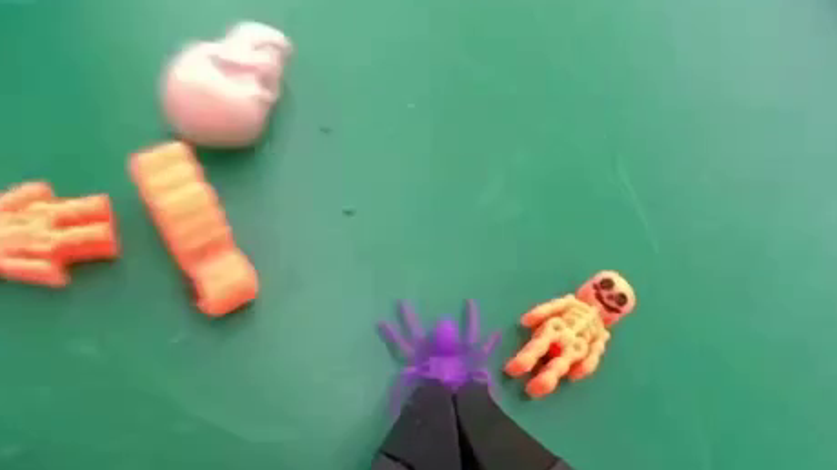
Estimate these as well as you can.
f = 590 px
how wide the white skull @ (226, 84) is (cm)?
2.5cm
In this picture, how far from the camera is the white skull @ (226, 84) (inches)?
5.1in
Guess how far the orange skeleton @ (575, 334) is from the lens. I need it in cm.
13.1cm
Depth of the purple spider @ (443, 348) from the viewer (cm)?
13.3cm
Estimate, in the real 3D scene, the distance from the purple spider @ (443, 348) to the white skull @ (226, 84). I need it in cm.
7.5cm
